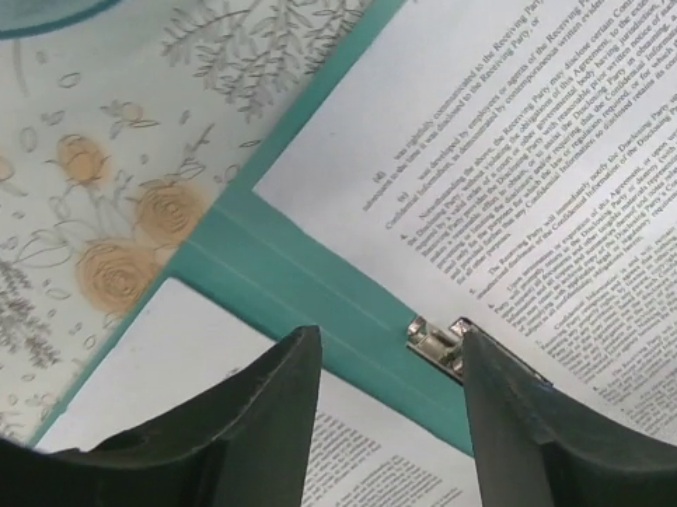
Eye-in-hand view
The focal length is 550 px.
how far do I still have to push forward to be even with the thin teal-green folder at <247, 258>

I'd say 3.2 inches.

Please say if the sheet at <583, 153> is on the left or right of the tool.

Right, no doubt.

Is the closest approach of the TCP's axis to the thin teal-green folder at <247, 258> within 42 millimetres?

No

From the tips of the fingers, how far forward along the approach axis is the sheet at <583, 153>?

About 4.2 inches, forward only.

